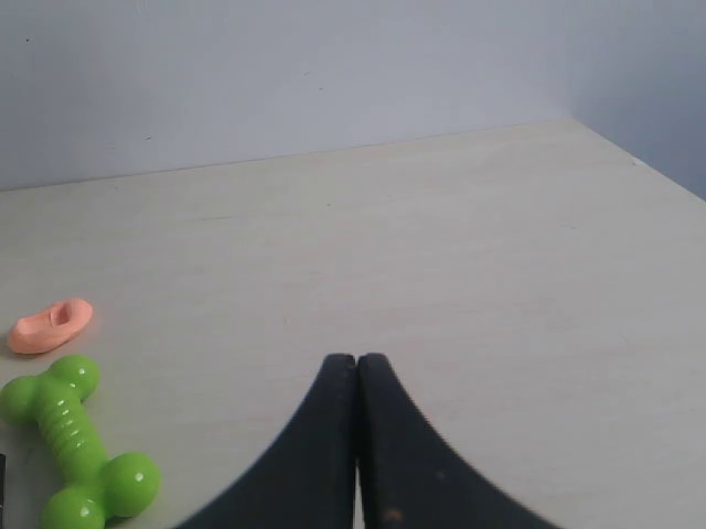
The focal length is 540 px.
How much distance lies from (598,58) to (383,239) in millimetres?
411

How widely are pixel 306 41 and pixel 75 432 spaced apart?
1.578 ft

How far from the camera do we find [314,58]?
647 millimetres

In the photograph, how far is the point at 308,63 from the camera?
64.9 cm

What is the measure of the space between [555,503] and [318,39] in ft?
1.74

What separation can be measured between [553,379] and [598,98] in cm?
51.2

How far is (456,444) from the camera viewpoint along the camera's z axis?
0.32 metres

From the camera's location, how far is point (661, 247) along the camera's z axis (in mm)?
470

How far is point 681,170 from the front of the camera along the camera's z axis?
32.46 inches

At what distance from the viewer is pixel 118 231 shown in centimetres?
56.5

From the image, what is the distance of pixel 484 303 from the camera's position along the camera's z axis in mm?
423

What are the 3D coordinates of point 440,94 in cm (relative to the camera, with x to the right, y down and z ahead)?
(11.4, -19.0, 69.5)

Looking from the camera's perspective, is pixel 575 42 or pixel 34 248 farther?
pixel 575 42

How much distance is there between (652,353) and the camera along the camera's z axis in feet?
1.20

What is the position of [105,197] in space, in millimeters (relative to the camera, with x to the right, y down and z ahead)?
(-288, -53, 641)

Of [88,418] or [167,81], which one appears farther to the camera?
[167,81]

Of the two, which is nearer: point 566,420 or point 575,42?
point 566,420

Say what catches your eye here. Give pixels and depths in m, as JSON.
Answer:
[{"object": "clay", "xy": [51, 326], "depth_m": 0.417}]
